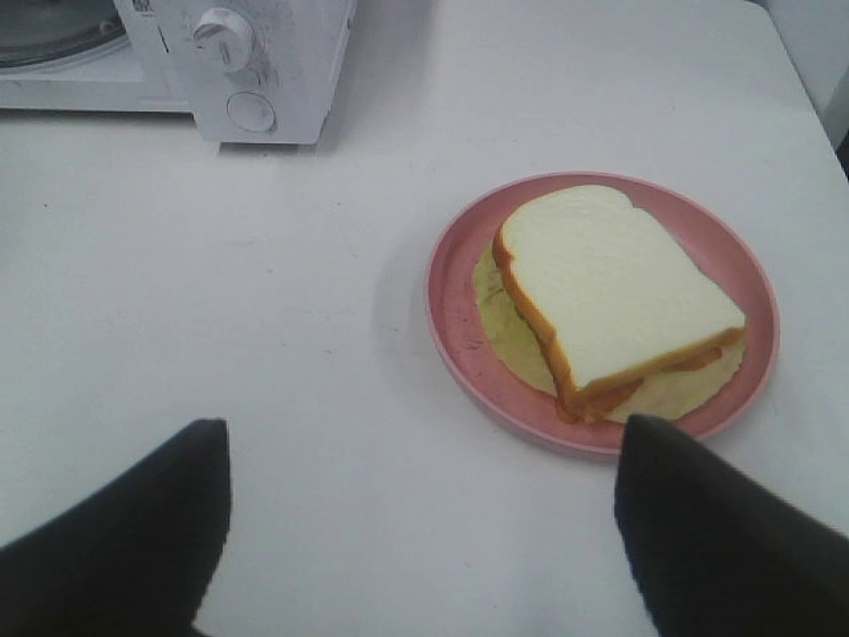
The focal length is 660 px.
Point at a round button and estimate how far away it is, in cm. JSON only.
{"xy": [248, 109], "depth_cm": 49.3}
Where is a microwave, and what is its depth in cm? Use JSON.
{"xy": [246, 65], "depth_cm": 46.2}
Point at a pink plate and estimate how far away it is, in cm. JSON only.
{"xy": [718, 251], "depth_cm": 43.3}
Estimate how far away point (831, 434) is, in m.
0.38
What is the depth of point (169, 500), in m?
0.09
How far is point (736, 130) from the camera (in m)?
0.54
